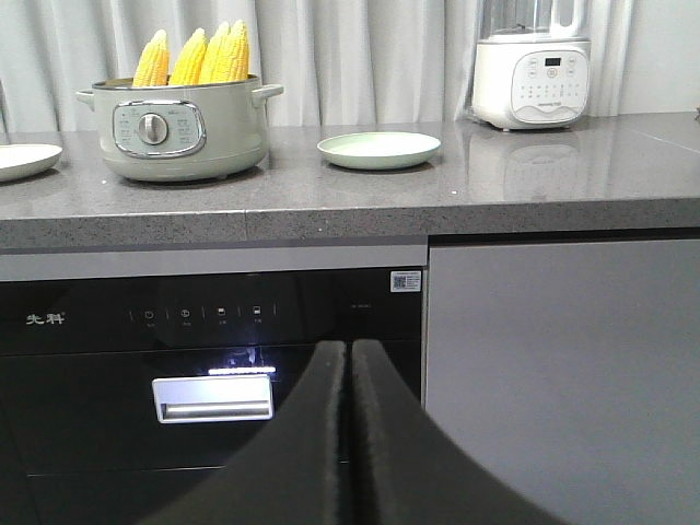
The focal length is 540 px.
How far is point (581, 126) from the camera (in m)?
1.130
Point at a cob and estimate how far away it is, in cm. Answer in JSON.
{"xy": [151, 71], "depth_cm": 85.3}
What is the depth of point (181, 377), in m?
0.771
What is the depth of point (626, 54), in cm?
121.5
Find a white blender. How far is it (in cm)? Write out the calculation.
Position in the image: (533, 46)
Opposite edges: (475, 65), (588, 65)
Apparent size = 588 - 475 = 113 px
True size ≈ 22.1 cm
Depth = focal length × true size / apparent size = 540 × 22.1 / 113 = 105.6 cm
